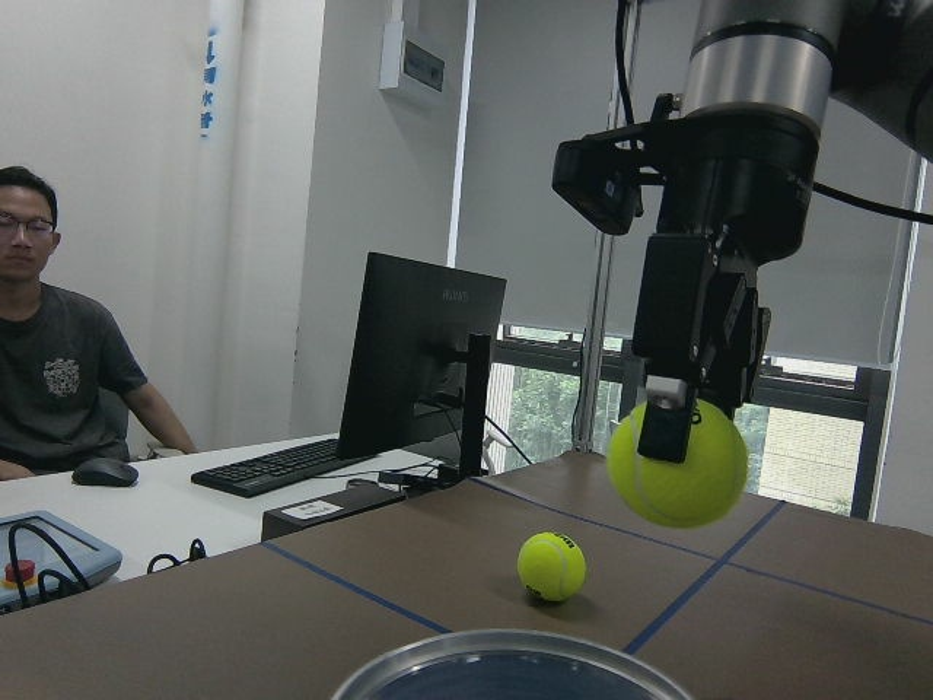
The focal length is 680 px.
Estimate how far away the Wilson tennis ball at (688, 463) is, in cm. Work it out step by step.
Real span ≈ 6.6 cm
Edge pixels: (608, 470), (747, 459)
Apparent span = sqrt((747 - 608)^2 + (470 - 459)^2) = 139 px
Depth = focal length * real span / apparent span = 680 * 6.6 / 139 = 32.3 cm
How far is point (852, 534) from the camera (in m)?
1.008
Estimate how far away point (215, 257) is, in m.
2.517
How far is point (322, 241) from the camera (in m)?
2.412
